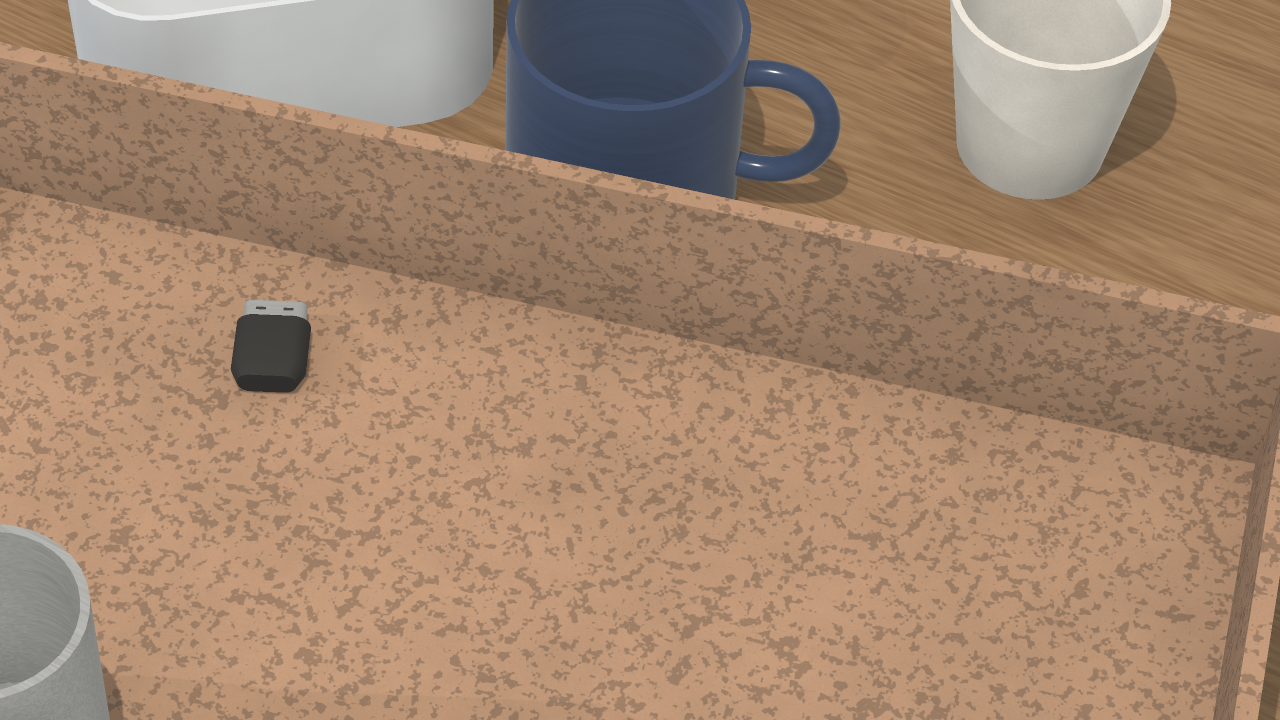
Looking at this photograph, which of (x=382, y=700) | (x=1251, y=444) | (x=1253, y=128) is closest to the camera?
(x=382, y=700)

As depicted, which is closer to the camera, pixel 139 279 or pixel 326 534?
pixel 326 534

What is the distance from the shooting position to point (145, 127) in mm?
1157

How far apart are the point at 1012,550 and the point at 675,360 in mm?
144

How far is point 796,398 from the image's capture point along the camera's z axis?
115.4 cm

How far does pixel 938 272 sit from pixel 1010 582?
0.111m

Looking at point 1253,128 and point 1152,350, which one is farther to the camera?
point 1253,128

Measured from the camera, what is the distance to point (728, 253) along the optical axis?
1.129m

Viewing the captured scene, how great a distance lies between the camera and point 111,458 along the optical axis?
112.5 centimetres

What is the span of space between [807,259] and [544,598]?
0.499ft

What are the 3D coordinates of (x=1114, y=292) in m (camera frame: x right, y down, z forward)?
(0.164, -0.023, 1.097)

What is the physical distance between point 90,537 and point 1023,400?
0.337m

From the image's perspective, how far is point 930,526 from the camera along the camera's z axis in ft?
3.674

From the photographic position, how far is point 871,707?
3.512 ft

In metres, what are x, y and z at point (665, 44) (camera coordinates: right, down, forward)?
(0.010, -0.121, 1.219)

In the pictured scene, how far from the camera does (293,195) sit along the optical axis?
116.5cm

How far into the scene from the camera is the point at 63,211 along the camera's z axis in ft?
3.930

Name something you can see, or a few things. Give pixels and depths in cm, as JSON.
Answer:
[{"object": "cup", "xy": [1041, 104], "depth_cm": 117.3}, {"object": "plug", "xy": [271, 346], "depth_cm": 114.5}]
